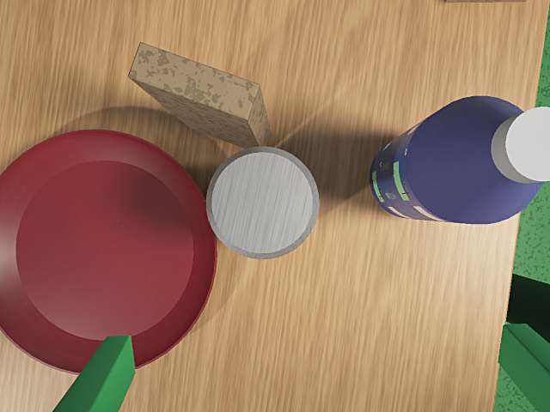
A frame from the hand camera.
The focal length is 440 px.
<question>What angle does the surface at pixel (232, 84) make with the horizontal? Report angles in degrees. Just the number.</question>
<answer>0</answer>
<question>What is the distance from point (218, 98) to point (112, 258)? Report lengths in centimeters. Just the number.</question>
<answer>21</answer>
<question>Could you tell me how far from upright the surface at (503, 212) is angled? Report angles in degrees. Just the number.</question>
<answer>29</answer>
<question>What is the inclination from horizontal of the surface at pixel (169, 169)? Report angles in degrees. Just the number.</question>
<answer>41</answer>
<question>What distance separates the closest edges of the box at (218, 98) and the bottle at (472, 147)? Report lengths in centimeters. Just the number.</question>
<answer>9</answer>
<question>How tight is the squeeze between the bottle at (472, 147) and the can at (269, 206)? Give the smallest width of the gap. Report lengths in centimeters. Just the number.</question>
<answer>5</answer>
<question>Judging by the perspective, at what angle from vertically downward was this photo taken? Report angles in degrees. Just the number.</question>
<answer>2</answer>
